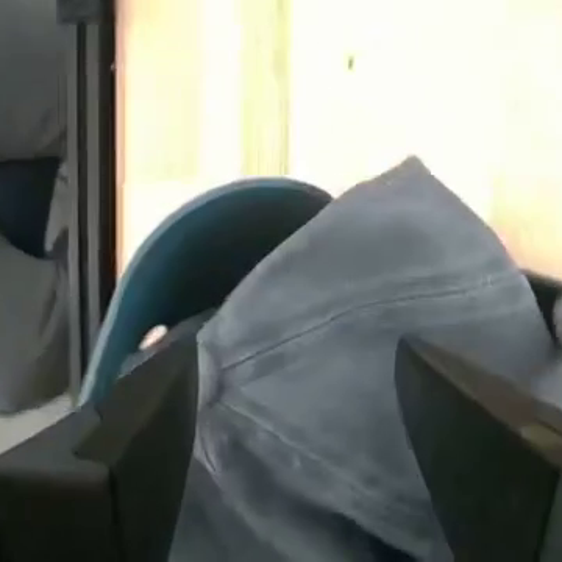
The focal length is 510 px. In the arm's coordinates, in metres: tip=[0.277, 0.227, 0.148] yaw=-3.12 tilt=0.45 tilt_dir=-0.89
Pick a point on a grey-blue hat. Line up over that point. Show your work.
Grey-blue hat: at (381, 328)
Where the gripper would land: (308, 359)
Gap right in the picture ≈ 0.015 m
Gap up in the picture ≈ 0.007 m
Picture right, in the arm's axes = (cos(yaw), sin(yaw)) = (cos(-3.12), sin(-3.12)) = (-1.000, -0.022)
Picture up, in the arm's axes = (-sin(yaw), cos(yaw)) = (0.022, -1.000)
Move = gap right × picture right + gap up × picture up = 0.015 × (-1.000, -0.022) + 0.007 × (0.022, -1.000) = (-0.015, -0.007) m
New position = tip + move = (0.277, 0.227) + (-0.015, -0.007) = (0.262, 0.220) m
Length of the move = √((-0.015)² + (-0.007)²) = 0.017 m
Lined up before moving (within 0.02 m)? 0.017 < 0.02, so yes
